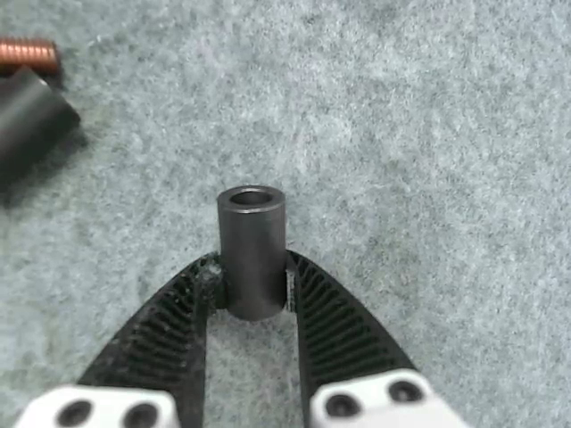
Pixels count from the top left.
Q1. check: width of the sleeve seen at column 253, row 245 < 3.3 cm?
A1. Yes.

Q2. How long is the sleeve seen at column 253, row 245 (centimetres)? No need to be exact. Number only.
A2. 4

